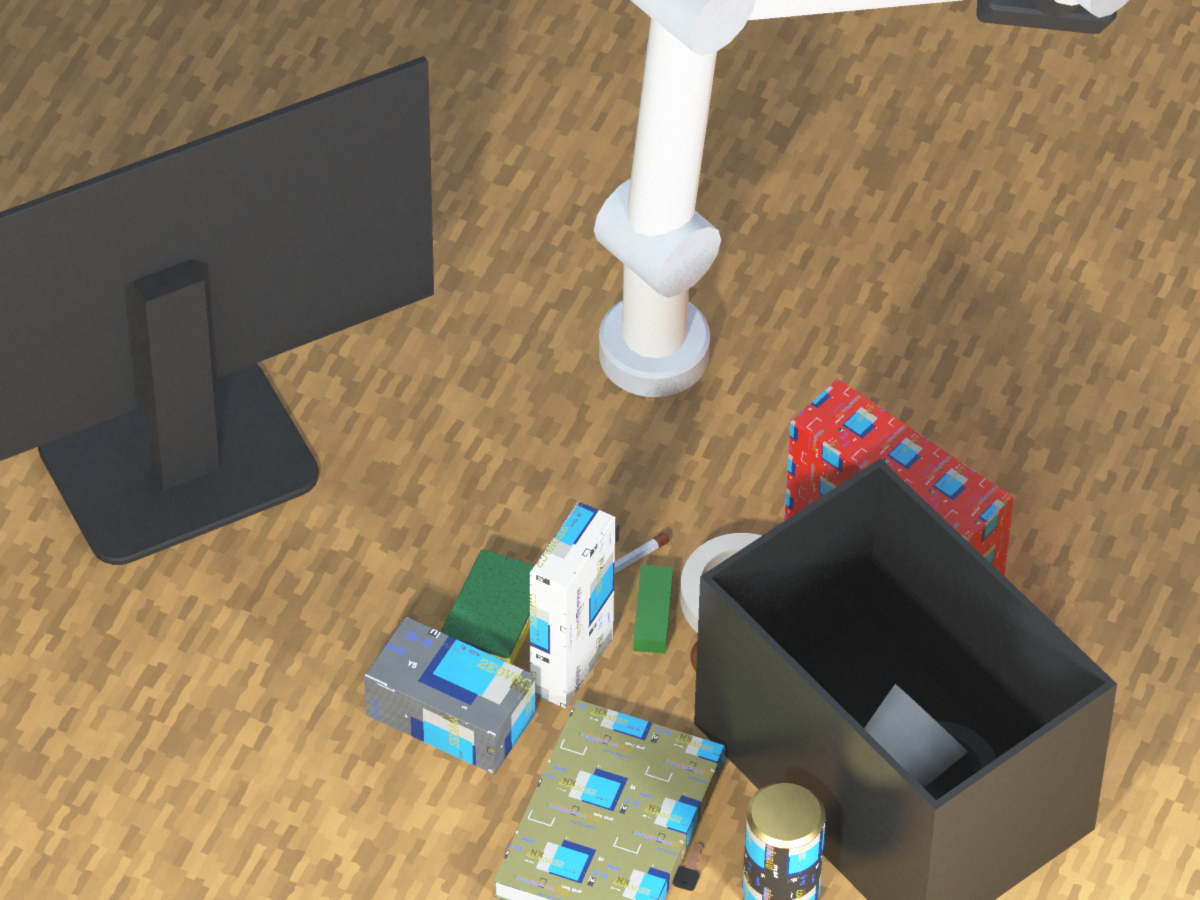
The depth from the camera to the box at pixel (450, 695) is 4.50 m.
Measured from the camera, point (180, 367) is 4.57 m away.
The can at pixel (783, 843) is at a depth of 4.34 m.
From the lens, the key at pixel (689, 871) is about 4.46 m away.
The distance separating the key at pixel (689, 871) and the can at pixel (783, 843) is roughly 0.15 m.
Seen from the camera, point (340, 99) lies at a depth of 4.45 m.
